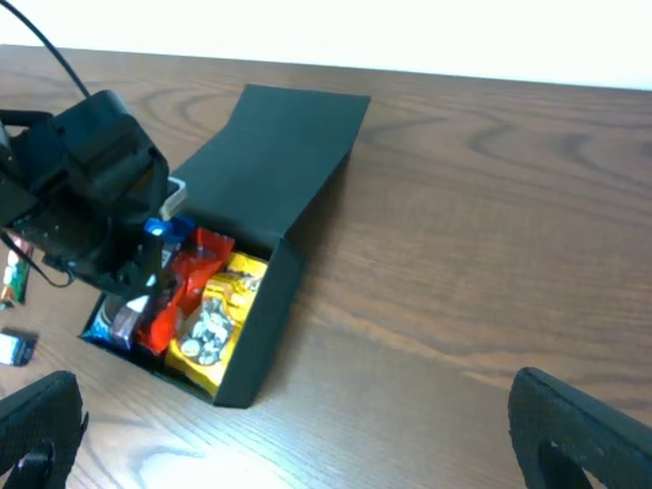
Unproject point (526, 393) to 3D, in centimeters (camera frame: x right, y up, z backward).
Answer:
(4.1, -3.0, -9.3)

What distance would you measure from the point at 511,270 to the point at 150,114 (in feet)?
1.925

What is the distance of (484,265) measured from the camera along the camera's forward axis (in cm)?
47.5

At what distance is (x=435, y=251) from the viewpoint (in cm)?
49.4

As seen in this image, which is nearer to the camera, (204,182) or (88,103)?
(88,103)

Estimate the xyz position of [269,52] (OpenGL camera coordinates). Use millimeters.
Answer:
(-87, 294, -667)

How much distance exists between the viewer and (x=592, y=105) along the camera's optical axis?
1.669 feet

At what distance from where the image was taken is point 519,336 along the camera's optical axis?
0.442 metres

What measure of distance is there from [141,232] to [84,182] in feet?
0.331

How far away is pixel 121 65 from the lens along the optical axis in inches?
30.49

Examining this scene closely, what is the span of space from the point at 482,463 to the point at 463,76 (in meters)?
0.440

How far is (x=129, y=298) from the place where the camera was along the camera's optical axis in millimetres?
401

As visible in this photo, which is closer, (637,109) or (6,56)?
(637,109)

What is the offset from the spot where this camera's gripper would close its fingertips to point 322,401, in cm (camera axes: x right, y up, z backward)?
(0.4, -13.1, -37.2)

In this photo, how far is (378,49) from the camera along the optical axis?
0.592 metres

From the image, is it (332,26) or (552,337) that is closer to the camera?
(552,337)

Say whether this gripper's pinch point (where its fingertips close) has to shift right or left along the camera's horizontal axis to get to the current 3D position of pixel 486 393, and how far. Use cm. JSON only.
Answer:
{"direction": "right", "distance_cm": 16.0}

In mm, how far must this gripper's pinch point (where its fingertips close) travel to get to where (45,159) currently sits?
276

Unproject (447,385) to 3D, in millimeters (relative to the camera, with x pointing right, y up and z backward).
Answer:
(118, -138, -442)

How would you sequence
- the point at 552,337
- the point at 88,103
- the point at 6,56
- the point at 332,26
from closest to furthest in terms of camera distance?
the point at 88,103
the point at 552,337
the point at 332,26
the point at 6,56

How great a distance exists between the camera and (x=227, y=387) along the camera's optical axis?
43.4 cm

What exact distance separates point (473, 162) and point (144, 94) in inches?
21.54

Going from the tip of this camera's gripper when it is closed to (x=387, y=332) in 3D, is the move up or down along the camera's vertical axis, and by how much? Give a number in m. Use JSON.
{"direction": "down", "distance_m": 0.059}

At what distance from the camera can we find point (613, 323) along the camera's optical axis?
42.6cm

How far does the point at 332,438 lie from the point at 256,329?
0.135m

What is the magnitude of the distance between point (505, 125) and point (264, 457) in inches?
18.06

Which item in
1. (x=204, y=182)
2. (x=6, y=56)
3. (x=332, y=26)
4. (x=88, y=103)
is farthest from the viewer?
(x=6, y=56)
